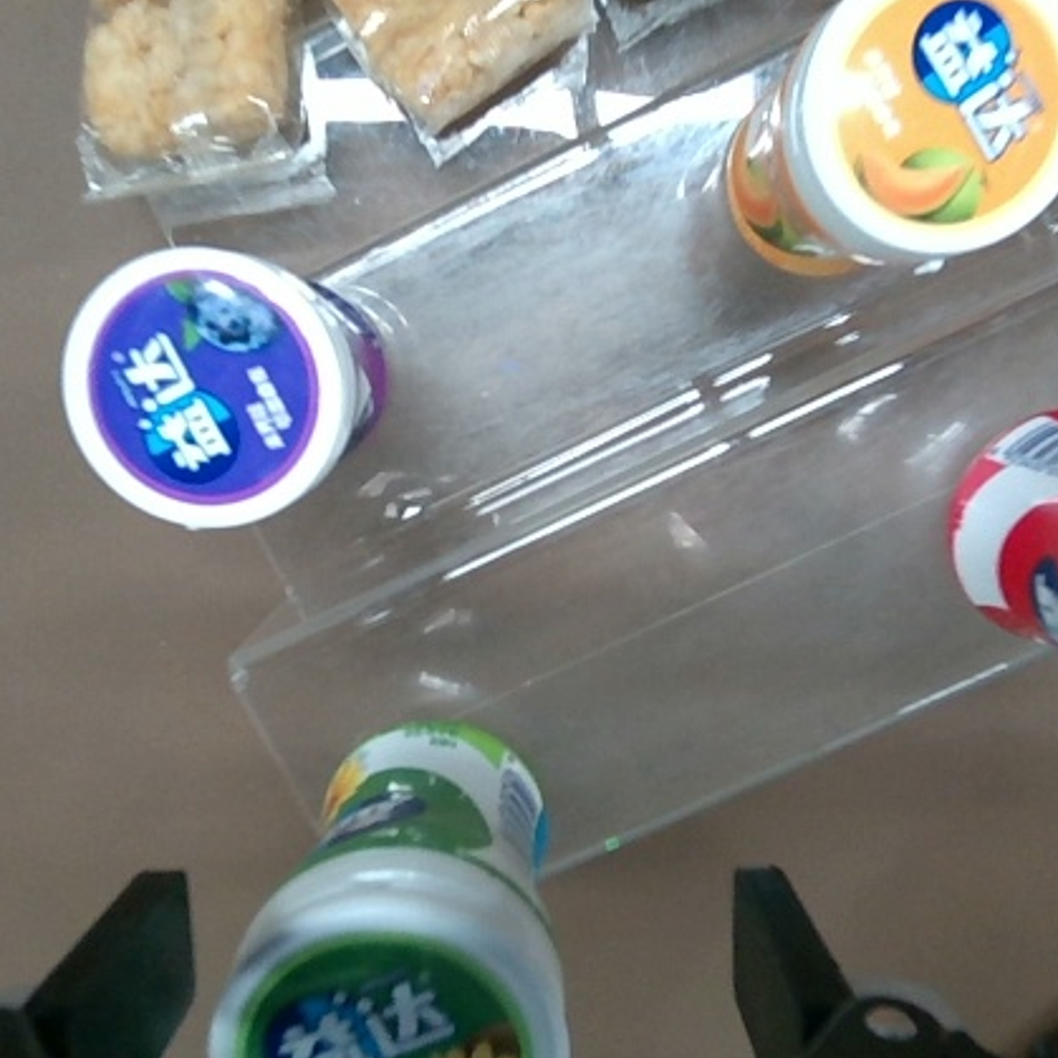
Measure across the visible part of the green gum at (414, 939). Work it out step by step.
Real span: about 4.7 cm
Opposite edges: (246, 939), (551, 939)
Apparent span = 551 - 246 = 305 px
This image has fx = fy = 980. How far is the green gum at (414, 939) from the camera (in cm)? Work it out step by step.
Distance from the camera = focal length * real span / apparent span = 980 * 4.7 / 305 = 15.1 cm
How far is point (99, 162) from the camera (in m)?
0.292
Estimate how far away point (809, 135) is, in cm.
18.2
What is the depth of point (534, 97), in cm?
33.0
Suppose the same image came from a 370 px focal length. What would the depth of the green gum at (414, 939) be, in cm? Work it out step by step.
Distance from the camera = focal length * real span / apparent span = 370 * 4.7 / 305 = 5.7 cm
